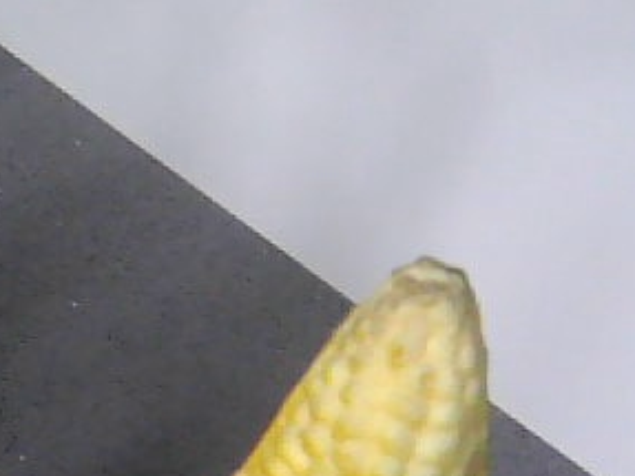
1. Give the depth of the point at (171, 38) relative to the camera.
78.8 centimetres
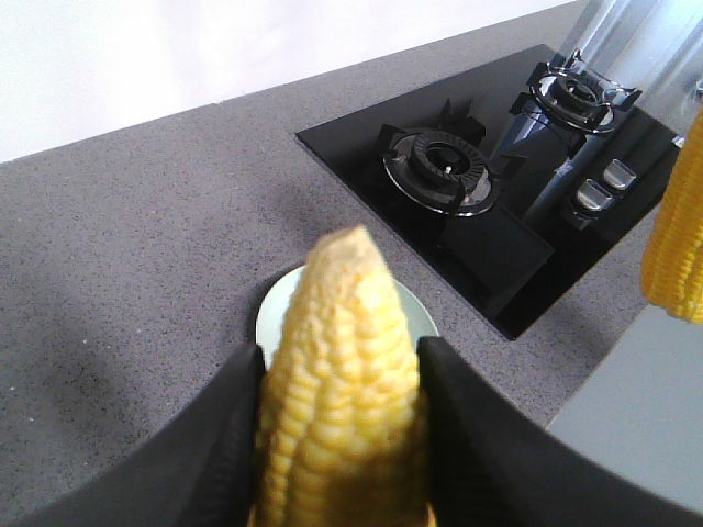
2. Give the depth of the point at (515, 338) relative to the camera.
63.0 centimetres
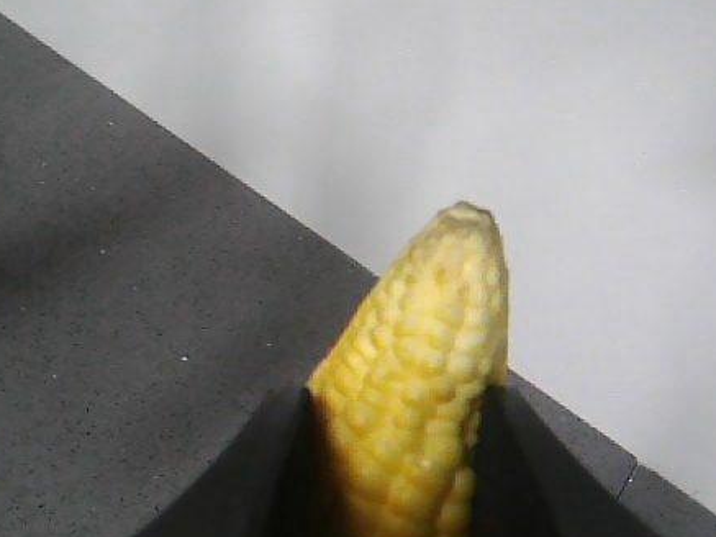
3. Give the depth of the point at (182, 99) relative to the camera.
77.8 centimetres
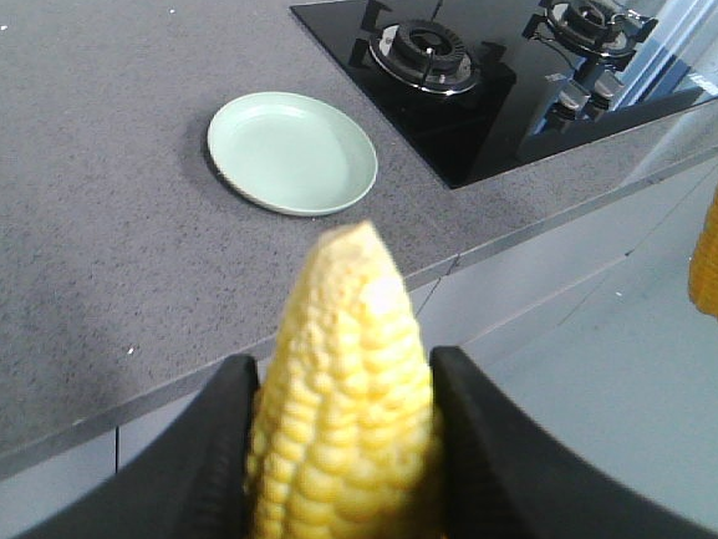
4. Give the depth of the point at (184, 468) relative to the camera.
8.2 centimetres
